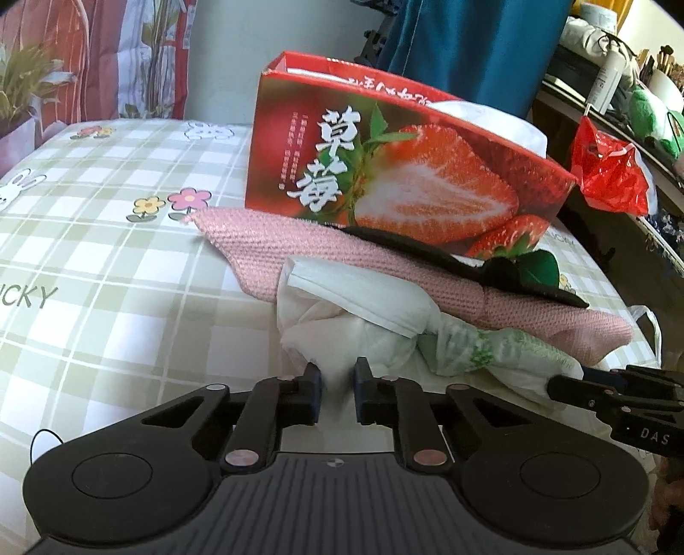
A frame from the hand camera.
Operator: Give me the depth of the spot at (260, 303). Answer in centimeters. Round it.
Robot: The camera is 21 cm from the spot at (260, 303).
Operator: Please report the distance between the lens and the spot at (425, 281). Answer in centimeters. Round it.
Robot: Looks like 20 cm.
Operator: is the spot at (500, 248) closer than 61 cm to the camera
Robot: yes
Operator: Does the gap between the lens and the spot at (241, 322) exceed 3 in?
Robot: yes
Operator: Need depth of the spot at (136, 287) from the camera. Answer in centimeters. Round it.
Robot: 19 cm, roughly.
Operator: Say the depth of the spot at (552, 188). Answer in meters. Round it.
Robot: Depth: 0.25 m.
